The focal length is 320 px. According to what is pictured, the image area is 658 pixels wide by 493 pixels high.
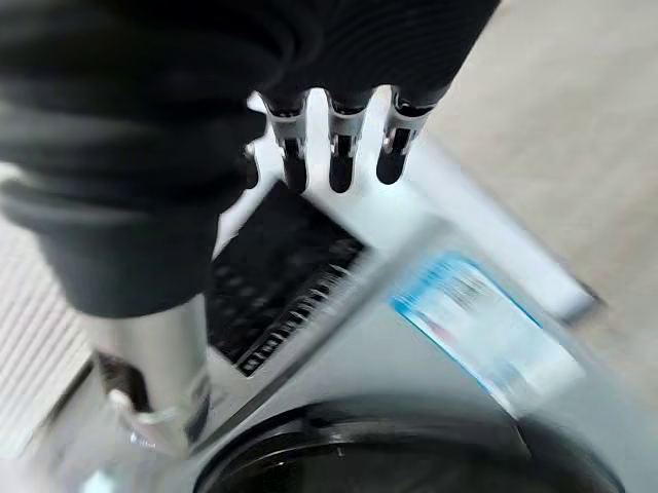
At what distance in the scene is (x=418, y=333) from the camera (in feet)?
0.854

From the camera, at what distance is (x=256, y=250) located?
0.259m

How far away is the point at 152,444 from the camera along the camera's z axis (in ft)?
0.295

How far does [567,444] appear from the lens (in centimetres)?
26.8

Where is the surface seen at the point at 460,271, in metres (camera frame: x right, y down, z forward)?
(0.112, 0.007, 0.247)

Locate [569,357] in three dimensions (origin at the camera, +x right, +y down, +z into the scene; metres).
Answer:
(0.201, 0.075, 0.255)

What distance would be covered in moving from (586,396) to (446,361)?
4.47 inches

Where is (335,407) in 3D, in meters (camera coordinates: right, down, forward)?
(0.021, 0.130, 0.291)

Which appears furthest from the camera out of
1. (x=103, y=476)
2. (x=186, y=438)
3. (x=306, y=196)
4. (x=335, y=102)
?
(x=103, y=476)

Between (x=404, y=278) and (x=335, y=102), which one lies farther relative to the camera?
(x=404, y=278)

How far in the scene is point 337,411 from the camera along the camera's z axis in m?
0.291

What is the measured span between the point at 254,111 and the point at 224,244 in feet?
0.680

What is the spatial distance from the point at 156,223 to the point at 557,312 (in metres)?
0.309

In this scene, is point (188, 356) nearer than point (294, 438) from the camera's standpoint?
Yes

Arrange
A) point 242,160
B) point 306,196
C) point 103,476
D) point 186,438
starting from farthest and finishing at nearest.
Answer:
point 103,476 > point 306,196 > point 186,438 > point 242,160

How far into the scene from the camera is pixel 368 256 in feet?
0.817

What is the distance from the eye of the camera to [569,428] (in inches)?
10.47

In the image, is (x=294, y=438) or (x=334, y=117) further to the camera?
(x=294, y=438)

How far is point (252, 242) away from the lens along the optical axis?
10.16 inches

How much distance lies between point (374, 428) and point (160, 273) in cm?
26.4

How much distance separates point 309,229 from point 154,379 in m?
0.185

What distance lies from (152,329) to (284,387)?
24.5cm

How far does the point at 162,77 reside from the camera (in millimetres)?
44
